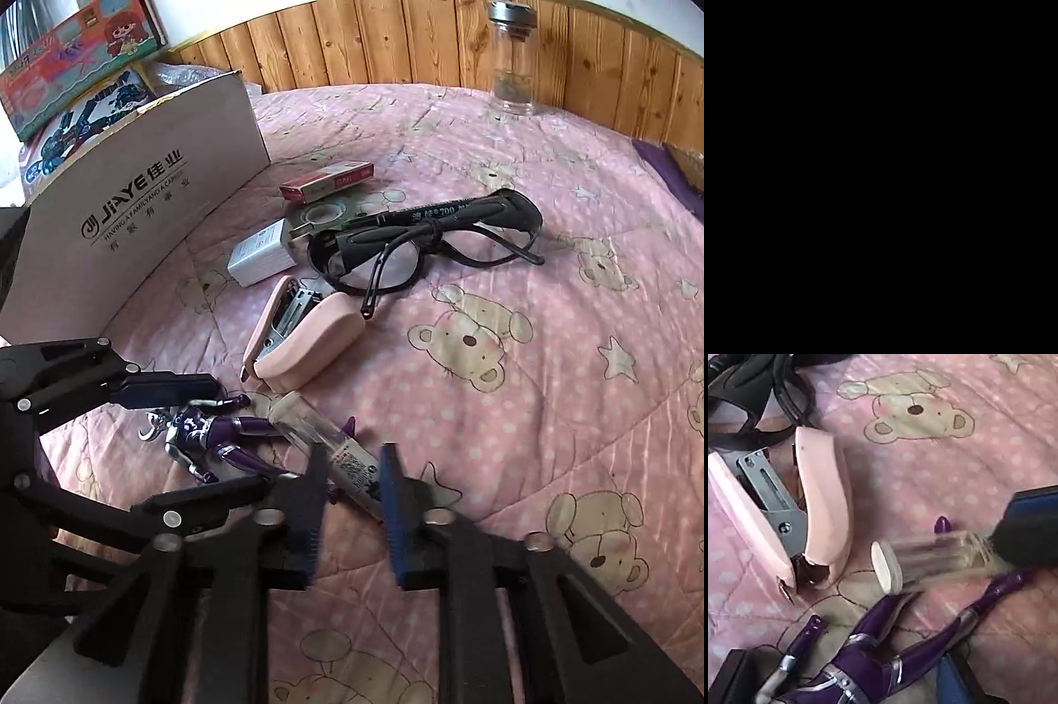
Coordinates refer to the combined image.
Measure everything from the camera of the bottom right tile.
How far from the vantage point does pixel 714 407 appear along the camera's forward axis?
0.157 m

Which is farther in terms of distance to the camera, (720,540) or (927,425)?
(927,425)

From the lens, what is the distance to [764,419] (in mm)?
164

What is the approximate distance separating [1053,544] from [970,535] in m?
0.040

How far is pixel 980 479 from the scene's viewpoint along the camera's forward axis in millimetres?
169

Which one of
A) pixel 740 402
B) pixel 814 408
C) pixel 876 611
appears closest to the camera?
pixel 876 611

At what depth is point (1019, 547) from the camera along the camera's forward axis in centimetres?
11.6

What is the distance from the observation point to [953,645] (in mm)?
122

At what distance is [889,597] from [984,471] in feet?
0.253

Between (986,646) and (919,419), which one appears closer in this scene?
(986,646)

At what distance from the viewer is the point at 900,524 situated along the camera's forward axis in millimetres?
151

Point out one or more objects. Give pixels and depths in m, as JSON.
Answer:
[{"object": "pink bedspread", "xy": [1013, 384], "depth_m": 0.215}]

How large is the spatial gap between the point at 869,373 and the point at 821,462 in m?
0.092

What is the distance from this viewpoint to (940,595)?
0.446 ft

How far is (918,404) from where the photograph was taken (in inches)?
7.58

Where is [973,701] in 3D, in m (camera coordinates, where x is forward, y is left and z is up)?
(0.091, -0.023, -0.041)

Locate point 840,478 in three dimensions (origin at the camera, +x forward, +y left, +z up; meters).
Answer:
(0.135, 0.014, 0.017)

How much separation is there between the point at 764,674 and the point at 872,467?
0.302 feet
